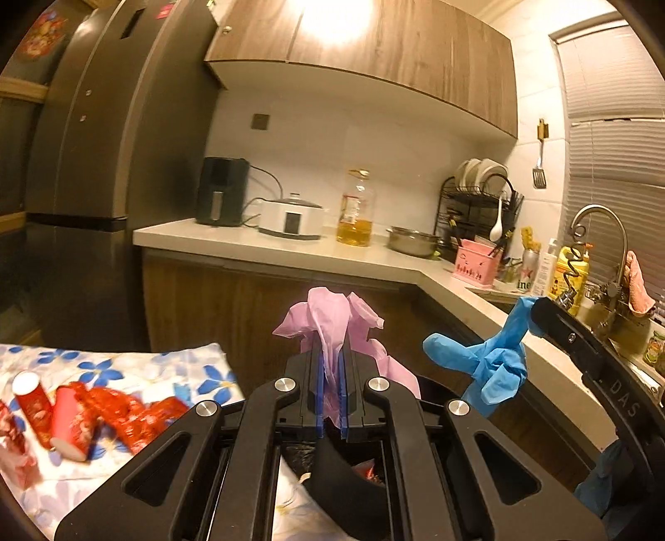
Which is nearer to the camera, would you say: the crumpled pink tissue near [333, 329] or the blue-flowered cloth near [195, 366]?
the crumpled pink tissue
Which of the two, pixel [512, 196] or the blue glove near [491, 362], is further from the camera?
pixel [512, 196]
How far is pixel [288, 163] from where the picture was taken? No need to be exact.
120cm
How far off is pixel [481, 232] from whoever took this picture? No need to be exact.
104cm
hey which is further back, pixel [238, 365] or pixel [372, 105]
pixel [372, 105]
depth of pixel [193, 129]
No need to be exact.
92cm
